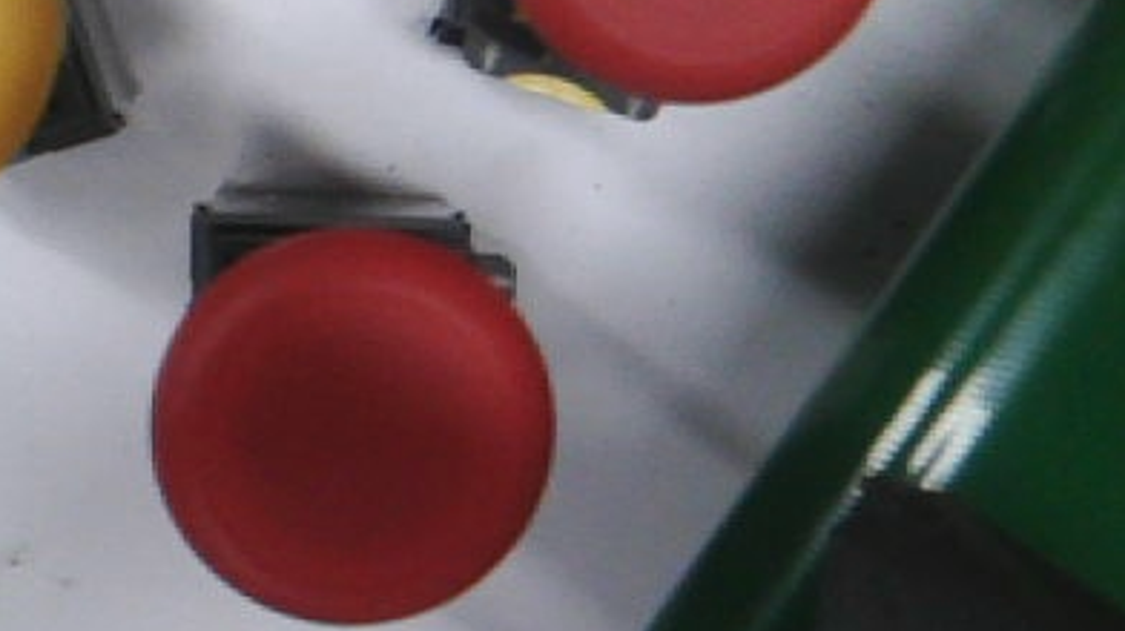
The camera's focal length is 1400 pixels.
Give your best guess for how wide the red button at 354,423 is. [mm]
about 38mm

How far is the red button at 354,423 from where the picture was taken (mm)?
about 130mm

